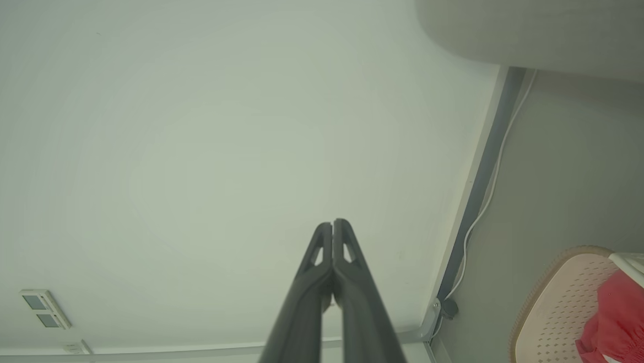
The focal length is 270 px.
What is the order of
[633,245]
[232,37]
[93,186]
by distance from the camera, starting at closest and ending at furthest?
[633,245] < [232,37] < [93,186]

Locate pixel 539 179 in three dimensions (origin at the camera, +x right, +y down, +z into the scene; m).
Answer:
(0.475, -0.005, 0.572)

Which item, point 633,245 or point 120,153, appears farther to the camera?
point 120,153

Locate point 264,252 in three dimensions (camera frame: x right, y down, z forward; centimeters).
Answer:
(-16.6, 20.5, 77.0)

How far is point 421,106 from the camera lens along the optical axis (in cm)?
66.0

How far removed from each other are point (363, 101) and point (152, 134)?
480mm

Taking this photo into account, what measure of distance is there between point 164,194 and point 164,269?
0.792ft

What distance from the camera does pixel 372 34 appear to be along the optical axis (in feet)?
1.943

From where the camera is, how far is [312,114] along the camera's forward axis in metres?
0.641

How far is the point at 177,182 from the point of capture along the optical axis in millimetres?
669

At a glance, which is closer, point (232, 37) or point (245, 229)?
point (232, 37)

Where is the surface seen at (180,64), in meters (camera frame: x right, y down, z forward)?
(-0.286, -0.236, 0.574)

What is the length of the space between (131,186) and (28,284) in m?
0.487

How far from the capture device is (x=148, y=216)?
2.283ft

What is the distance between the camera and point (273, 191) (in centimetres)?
70.1

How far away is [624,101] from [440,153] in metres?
0.352

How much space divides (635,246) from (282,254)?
0.730 metres

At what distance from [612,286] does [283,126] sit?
63.9 centimetres

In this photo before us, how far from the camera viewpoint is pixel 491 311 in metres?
0.692

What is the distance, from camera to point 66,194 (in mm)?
651

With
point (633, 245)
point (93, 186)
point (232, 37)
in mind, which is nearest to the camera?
point (633, 245)

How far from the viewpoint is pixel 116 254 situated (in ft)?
2.402
